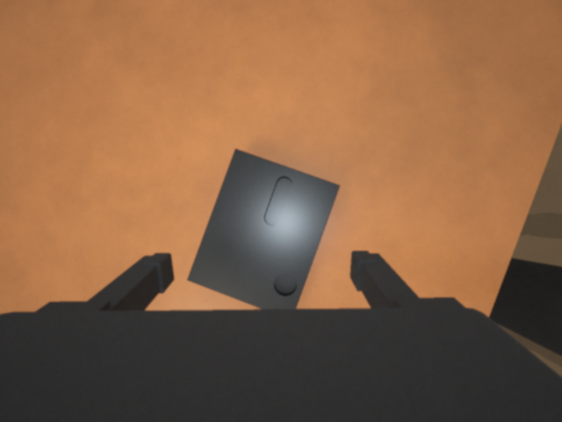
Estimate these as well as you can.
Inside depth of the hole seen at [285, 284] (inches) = 0.3
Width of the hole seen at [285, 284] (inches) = 0.8
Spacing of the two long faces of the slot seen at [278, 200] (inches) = 0.5
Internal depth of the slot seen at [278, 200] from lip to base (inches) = 0.3
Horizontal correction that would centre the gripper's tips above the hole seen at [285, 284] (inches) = 1.2
